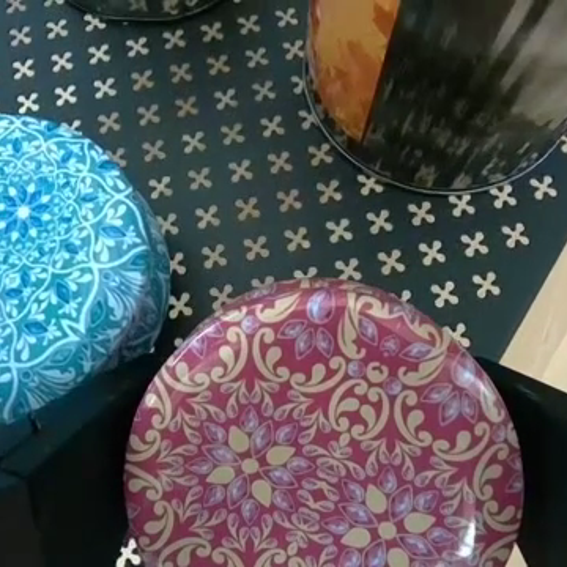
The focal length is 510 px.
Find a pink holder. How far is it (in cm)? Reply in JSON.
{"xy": [323, 454], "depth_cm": 7.8}
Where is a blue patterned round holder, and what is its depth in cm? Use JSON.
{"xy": [0, 277], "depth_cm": 9.0}
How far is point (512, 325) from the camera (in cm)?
13.0
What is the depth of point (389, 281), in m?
0.133
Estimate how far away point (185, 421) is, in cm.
7.8
